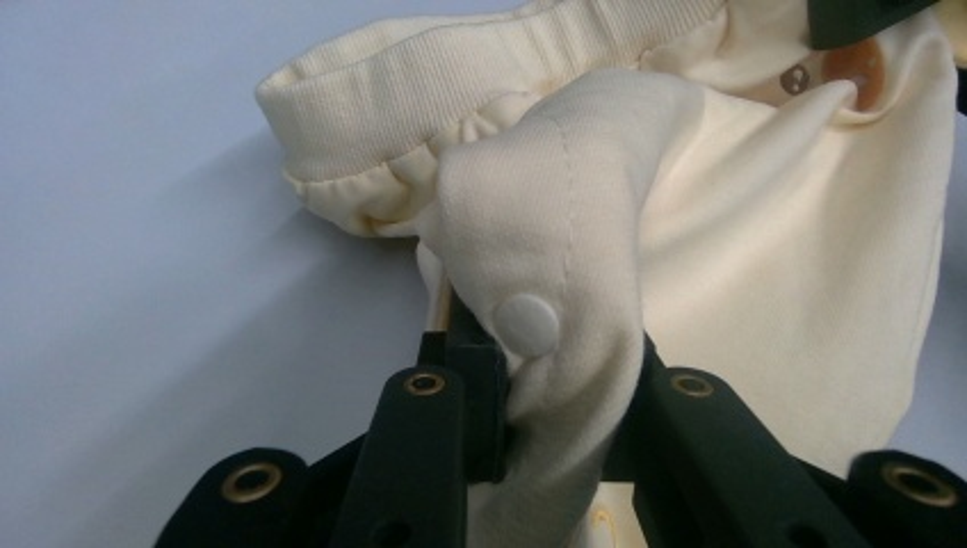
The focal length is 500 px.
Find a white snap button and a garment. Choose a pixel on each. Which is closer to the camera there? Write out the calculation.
White snap button: at (527, 323), depth ~ 7.8 cm
Garment: at (730, 229), depth ~ 12.8 cm
Compare the depths: 7.8 < 12.8
Closer to the camera: white snap button
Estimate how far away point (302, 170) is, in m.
0.160
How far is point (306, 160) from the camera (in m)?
0.157
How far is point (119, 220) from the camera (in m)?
0.180
